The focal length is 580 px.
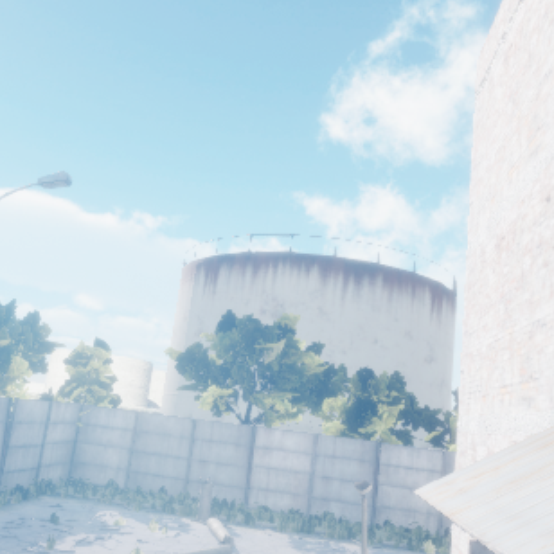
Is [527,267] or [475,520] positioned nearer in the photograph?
[475,520]

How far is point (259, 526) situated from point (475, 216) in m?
16.1

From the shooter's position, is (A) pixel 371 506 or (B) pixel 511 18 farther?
(A) pixel 371 506

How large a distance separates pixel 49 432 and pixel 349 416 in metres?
15.1

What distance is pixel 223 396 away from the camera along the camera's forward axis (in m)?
30.4

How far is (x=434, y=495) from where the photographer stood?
196 inches

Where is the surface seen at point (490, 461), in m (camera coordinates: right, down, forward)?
(1.97, 1.73, 5.36)

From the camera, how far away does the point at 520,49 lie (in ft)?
31.9

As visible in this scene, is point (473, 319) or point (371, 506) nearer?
point (473, 319)

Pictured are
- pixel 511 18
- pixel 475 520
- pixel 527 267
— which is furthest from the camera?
pixel 511 18

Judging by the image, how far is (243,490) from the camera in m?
26.3

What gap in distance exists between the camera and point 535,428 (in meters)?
7.17

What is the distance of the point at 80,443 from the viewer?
27.5 m

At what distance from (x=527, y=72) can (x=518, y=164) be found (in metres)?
1.42

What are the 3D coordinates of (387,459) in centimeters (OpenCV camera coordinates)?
(500, 839, 2608)

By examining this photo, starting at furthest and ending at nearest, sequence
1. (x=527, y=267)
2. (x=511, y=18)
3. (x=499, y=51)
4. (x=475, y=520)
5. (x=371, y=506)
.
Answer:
(x=371, y=506), (x=499, y=51), (x=511, y=18), (x=527, y=267), (x=475, y=520)

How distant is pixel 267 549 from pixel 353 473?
28.0ft

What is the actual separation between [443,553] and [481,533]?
813 inches

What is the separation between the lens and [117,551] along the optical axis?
52.2 ft

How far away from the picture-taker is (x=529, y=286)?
796 centimetres

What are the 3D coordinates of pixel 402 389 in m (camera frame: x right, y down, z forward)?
(7.24, 6.66, 33.60)

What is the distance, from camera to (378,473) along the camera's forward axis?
85.3ft

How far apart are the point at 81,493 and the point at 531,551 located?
24886 mm
